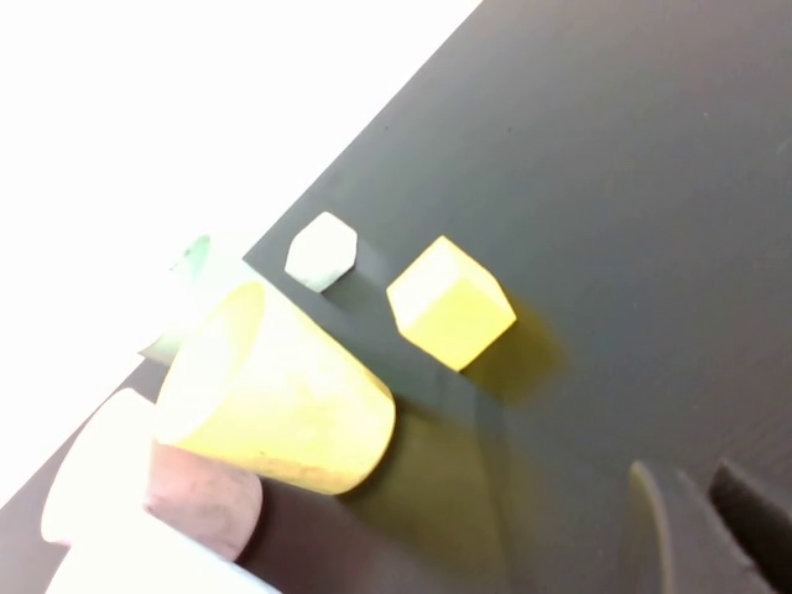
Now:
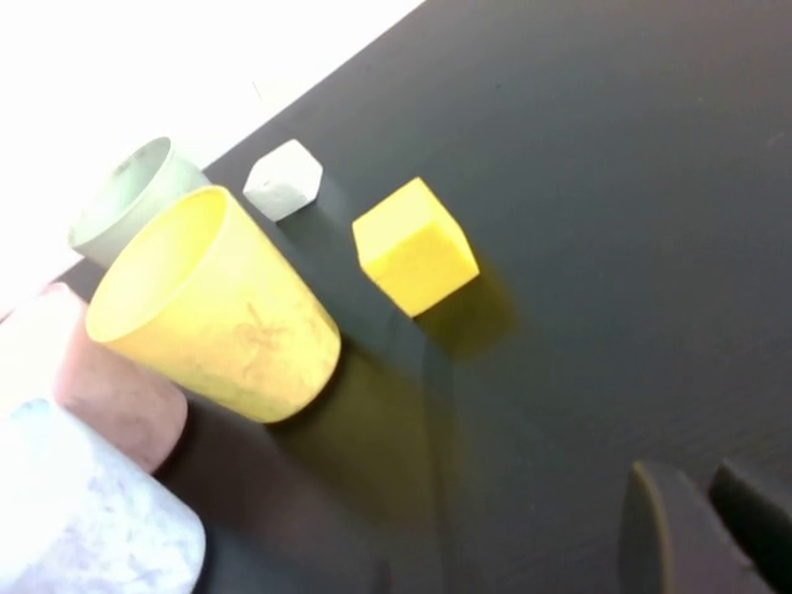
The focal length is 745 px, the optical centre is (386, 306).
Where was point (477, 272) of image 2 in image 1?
[514, 318]
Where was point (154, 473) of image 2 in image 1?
[237, 558]
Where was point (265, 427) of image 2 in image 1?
[335, 498]
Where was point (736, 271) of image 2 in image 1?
[764, 285]
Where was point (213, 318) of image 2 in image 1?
[268, 405]
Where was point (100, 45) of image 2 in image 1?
[136, 154]
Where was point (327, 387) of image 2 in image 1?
[387, 452]
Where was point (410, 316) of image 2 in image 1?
[455, 370]
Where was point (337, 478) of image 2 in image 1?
[409, 541]
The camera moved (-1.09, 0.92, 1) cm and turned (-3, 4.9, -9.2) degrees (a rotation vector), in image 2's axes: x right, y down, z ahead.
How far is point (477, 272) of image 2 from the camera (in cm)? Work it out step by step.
Same point in image 1: (514, 318)
Lens distortion: small
With the camera's turn undone = (514, 318) rotated by (3, -4.9, 9.2) degrees = (449, 294)
Parallax in x = 449 - 477 = -28 px
Pixels from centre = 449 - 386 = 63 px
Depth = (focal length * move right - pixels from centre * move ahead) / parallax = (745 * (-1.09) - 63 * 1) / (-28) = (-812.05 - 63) / (-28) = -875.05 / (-28) = 31.3 cm
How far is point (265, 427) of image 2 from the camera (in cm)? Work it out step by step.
Same point in image 1: (335, 498)
Lens distortion: small
With the camera's turn undone = (335, 498) rotated by (3, -4.9, 9.2) degrees = (245, 443)
Parallax in x = 245 - 265 = -20 px
Pixels from centre = 245 - 386 = -141 px
Depth = (focal length * move right - pixels from centre * move ahead) / parallax = (745 * (-1.09) - (-141) * 1) / (-20) = (-812.05 - (-141)) / (-20) = -671.05 / (-20) = 33.6 cm
